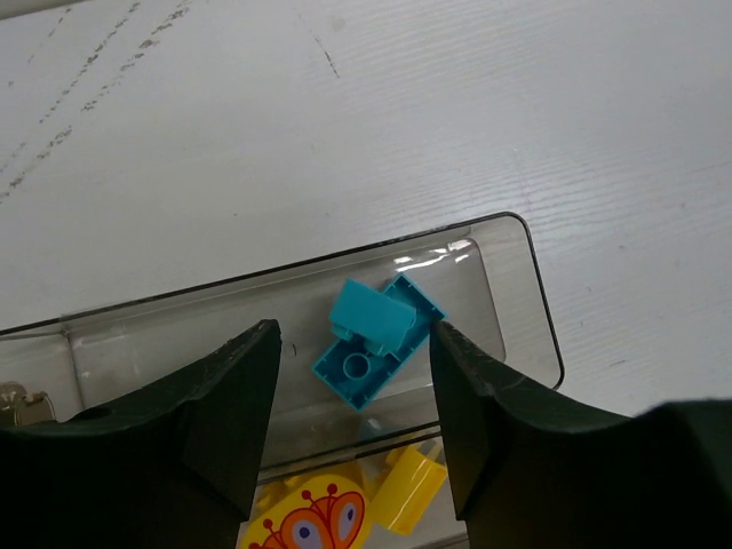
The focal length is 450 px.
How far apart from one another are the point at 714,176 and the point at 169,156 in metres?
0.303

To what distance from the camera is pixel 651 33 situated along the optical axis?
0.256m

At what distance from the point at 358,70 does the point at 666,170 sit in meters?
0.183

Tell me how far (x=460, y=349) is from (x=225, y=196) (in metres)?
0.166

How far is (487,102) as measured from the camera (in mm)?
246

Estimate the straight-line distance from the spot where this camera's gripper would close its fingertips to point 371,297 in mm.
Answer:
35

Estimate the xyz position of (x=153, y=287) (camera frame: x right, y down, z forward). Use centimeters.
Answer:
(-10.9, 0.3, 22.6)

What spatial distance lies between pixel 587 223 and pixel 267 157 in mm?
178

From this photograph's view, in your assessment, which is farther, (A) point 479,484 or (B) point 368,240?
(B) point 368,240

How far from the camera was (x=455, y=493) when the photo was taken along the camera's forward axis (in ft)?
0.344

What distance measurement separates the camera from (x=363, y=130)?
0.240m

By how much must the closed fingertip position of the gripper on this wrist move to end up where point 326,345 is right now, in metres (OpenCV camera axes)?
(-0.016, 0.017, 0.083)

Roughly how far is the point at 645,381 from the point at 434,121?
0.606 feet

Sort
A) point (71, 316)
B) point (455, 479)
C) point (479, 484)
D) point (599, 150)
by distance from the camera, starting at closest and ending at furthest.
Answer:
1. point (479, 484)
2. point (455, 479)
3. point (71, 316)
4. point (599, 150)

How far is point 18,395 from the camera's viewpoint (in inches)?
7.58

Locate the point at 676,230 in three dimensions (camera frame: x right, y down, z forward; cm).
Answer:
(17.4, -2.9, 25.1)

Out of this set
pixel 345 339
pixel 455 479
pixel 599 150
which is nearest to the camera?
pixel 455 479

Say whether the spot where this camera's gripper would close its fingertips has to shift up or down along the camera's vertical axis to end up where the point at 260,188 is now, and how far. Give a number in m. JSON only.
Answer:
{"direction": "up", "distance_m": 0.065}

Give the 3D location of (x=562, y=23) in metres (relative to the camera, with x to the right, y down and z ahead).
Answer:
(0.110, -0.146, 0.252)

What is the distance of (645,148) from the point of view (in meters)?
0.252

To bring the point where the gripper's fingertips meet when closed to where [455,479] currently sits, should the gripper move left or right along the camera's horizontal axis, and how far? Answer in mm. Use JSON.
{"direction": "right", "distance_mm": 26}

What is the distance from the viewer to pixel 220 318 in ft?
0.749

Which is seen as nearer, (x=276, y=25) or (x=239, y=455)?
(x=239, y=455)

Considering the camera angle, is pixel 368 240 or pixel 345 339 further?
pixel 368 240

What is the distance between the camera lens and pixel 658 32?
256 mm

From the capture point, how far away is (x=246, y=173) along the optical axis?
233 millimetres

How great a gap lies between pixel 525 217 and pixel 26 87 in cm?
26.9
